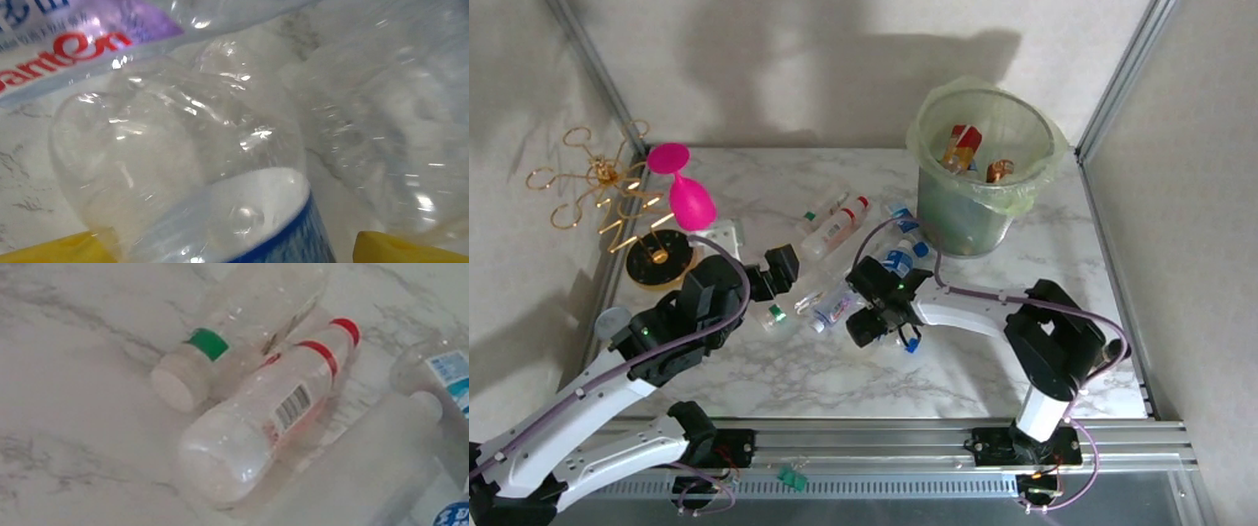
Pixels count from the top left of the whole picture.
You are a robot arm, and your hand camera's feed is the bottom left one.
Width across the red-capped bottle at (262, 415), please.
Answer: 6 cm
i need the depth for the green-capped bottle at (237, 311)
Answer: 44 cm
Checking: how far is the red-capped bottle at (262, 415) from my camera right now?
Answer: 39 cm
